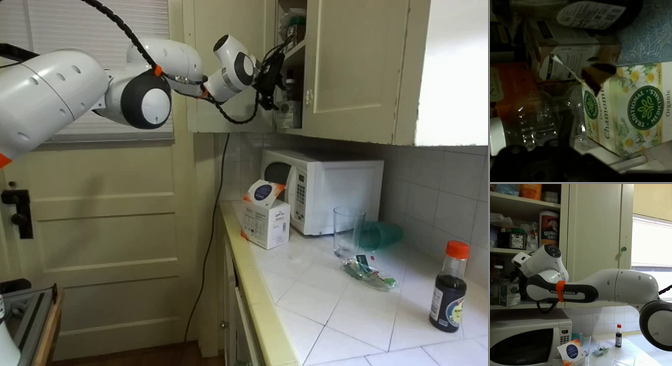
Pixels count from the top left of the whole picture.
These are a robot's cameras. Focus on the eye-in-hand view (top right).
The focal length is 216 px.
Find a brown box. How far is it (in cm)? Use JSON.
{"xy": [574, 54], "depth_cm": 31.1}
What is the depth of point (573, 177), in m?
0.092
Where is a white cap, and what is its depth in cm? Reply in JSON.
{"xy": [496, 136], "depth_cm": 21.8}
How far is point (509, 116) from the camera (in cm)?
23.3
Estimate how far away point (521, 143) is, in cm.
22.6
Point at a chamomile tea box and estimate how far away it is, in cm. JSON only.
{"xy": [656, 101], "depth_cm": 19.7}
